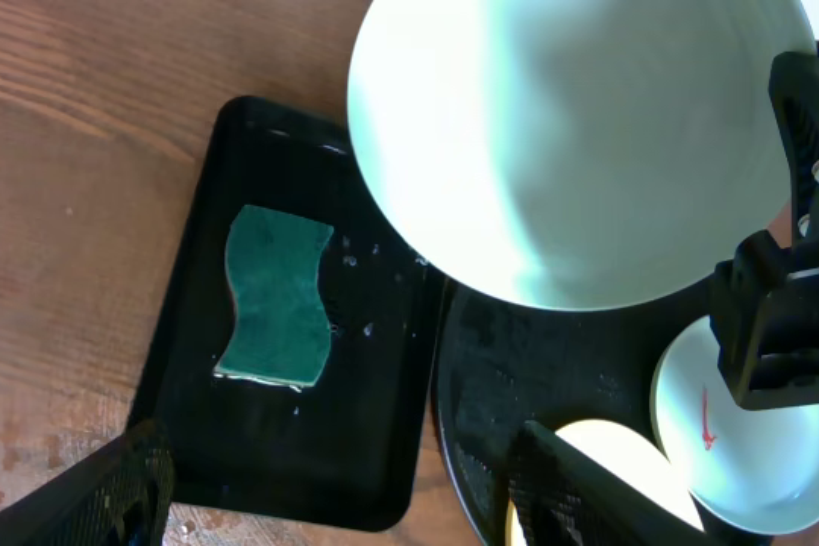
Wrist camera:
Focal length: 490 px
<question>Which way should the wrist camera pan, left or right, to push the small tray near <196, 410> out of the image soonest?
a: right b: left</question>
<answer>a</answer>
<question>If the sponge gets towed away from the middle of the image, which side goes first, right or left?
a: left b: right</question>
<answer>a</answer>
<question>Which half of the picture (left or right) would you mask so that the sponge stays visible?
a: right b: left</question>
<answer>a</answer>
